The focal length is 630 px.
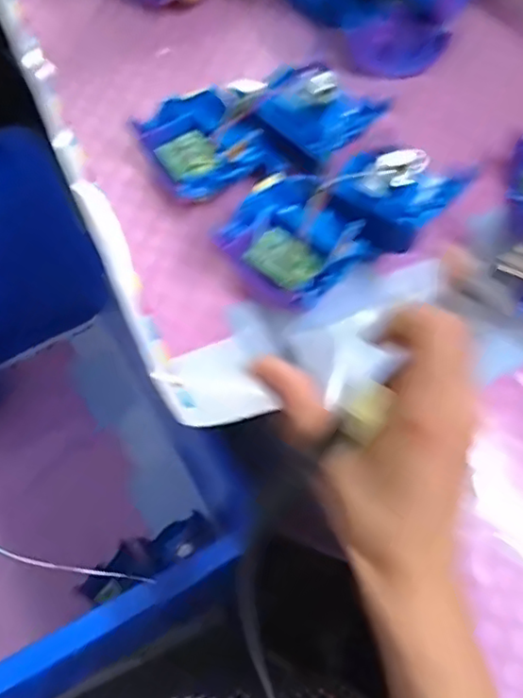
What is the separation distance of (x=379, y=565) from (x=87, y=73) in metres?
0.447

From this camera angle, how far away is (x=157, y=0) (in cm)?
53.8

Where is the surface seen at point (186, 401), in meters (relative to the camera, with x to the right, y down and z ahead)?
(-0.047, 0.033, 0.387)

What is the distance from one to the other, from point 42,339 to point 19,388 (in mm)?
76

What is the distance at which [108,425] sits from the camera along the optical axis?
34.64 inches

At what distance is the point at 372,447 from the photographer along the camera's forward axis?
0.868 ft

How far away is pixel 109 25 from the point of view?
53.9 centimetres

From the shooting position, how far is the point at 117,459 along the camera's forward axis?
0.869m

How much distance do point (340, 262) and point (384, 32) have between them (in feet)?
0.726

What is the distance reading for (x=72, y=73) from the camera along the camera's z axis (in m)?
0.517

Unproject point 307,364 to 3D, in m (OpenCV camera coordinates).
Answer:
(0.029, 0.010, 0.402)

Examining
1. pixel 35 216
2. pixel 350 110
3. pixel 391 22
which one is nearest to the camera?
pixel 350 110

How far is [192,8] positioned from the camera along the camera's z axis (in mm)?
547

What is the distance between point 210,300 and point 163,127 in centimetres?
14.1

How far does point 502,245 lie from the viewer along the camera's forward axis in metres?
0.425

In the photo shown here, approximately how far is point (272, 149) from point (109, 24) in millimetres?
217

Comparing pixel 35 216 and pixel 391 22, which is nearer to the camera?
pixel 391 22

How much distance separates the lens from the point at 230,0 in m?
0.551

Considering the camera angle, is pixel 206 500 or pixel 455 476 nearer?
pixel 455 476

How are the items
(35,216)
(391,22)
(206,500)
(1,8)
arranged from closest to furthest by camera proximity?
(391,22), (1,8), (35,216), (206,500)

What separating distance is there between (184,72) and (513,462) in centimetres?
39.7

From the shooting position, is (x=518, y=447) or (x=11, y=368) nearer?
(x=518, y=447)

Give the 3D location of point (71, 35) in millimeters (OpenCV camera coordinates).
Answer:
(-159, -261, 534)
